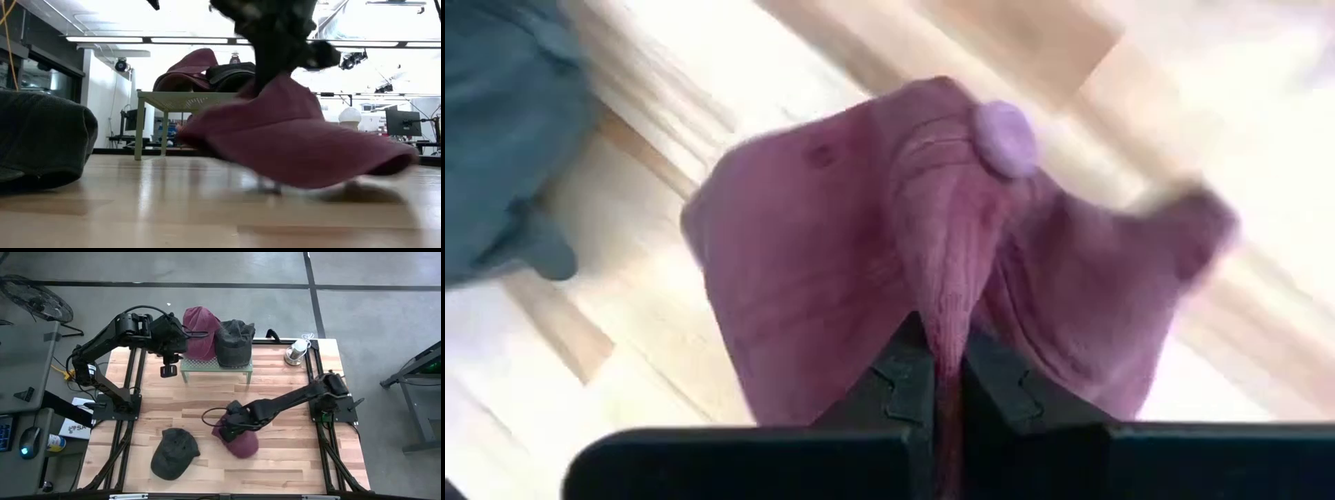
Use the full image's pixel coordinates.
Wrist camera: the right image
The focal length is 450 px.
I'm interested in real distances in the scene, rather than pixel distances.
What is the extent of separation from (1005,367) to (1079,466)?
0.110ft

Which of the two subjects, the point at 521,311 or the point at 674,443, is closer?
the point at 674,443

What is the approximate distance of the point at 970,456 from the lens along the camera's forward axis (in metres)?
0.075

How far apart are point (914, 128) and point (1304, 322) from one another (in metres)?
0.194

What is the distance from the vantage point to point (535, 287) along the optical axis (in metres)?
0.241

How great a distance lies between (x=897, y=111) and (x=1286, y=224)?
0.179 metres

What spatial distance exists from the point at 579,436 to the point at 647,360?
0.061m

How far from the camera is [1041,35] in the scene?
0.196m

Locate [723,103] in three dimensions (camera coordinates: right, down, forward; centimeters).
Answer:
(-8.6, -7.2, 22.0)

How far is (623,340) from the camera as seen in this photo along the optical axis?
234 mm

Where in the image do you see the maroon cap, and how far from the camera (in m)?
(863, 264), 0.122 m

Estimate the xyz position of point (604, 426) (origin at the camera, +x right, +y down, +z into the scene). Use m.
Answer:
(-0.157, 0.094, 0.238)

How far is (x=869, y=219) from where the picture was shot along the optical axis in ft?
0.405

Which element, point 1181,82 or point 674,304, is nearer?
point 1181,82

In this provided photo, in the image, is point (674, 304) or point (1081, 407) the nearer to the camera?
point (1081, 407)

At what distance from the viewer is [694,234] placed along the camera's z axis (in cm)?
13.4

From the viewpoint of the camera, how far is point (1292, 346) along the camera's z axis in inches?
7.34

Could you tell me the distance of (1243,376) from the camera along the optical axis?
190mm
